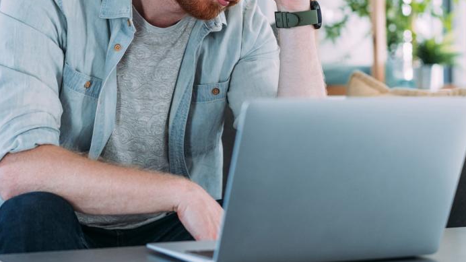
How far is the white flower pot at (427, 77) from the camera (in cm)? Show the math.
Edges: (414, 77), (444, 77)
True span ≈ 14.4 cm
Apparent span = 444 - 414 = 30 px
Focal length ≈ 790 px
Depth = focal length * true span / apparent span = 790 * 14.4 / 30 = 379.2 cm
